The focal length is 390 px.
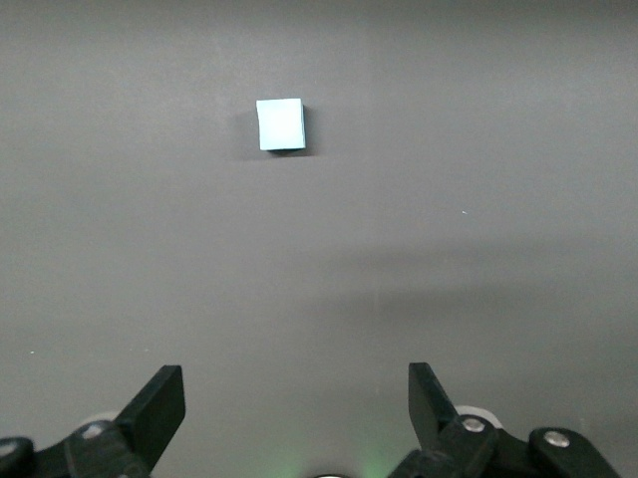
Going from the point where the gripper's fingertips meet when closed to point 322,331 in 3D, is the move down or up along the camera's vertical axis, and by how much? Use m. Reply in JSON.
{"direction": "down", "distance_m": 0.079}

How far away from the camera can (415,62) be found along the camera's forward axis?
53.5 cm

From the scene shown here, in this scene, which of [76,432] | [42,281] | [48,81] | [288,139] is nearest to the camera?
[76,432]

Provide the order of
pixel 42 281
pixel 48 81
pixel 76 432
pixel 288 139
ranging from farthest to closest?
pixel 42 281 > pixel 48 81 > pixel 288 139 > pixel 76 432

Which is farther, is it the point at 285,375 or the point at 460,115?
the point at 285,375

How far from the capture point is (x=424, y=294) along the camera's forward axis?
610 mm

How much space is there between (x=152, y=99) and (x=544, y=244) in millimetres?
623

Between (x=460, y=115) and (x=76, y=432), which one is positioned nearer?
(x=76, y=432)

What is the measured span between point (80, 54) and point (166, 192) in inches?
8.56

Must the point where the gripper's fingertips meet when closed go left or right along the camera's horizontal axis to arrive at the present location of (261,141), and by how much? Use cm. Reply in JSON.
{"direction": "left", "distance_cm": 6.9}

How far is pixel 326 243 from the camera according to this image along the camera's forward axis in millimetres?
590

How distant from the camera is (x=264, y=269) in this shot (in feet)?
1.962

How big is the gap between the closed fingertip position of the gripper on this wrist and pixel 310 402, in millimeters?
528

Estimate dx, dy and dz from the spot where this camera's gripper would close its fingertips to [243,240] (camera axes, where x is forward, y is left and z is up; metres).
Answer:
(0.424, 0.109, 0.067)

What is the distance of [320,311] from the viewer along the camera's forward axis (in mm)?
614

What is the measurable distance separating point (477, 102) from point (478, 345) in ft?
1.243

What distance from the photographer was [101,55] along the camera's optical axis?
529 mm

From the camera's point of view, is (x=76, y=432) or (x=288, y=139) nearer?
(x=76, y=432)

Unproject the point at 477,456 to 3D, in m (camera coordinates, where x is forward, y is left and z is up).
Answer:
(0.093, -0.037, -0.052)

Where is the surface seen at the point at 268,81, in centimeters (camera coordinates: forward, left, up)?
(53.9, 7.5, 22.7)

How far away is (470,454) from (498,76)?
0.573 metres

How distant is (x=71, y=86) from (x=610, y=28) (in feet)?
2.468

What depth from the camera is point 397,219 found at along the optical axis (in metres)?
0.583

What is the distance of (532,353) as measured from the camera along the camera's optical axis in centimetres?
63.4

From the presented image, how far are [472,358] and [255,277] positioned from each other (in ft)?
1.238

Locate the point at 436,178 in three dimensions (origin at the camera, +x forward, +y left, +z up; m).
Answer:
(0.571, -0.169, 0.096)

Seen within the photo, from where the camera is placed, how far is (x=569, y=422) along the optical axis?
0.663 m
